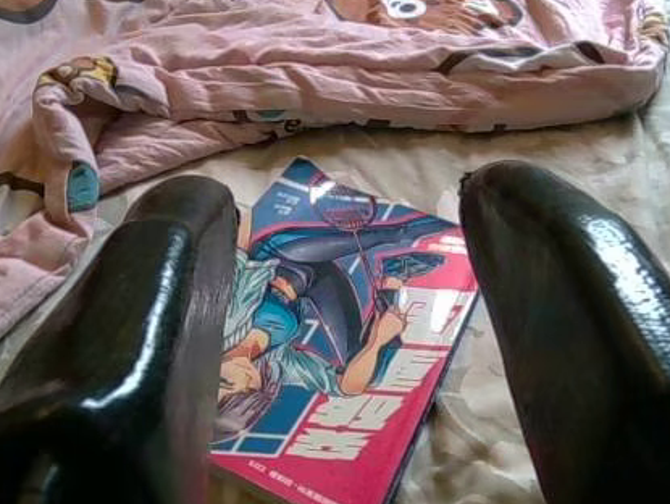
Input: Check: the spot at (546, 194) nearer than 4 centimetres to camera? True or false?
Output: False.
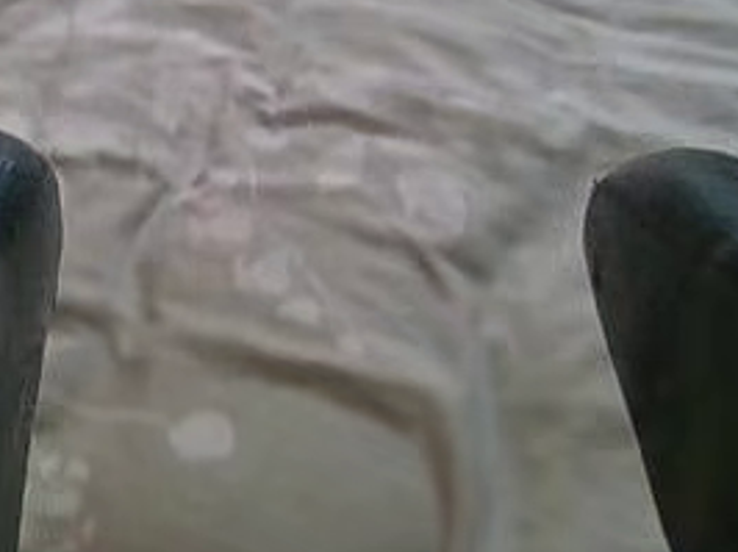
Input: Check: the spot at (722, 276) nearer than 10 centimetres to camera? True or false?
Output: True.
